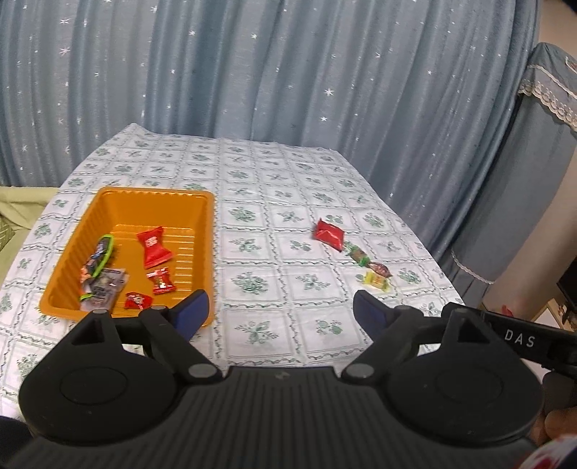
The camera sees the dark red candy at pixel 380,269 at a depth of 18.2 inches.
The brown-green candy at pixel 358,254 lies at roughly 19.4 inches from the camera.
The camera sees the red packet at pixel 329,233 at a depth of 19.9 inches.
The distance from the camera to the orange tray at pixel 118,201 is 16.4 inches.
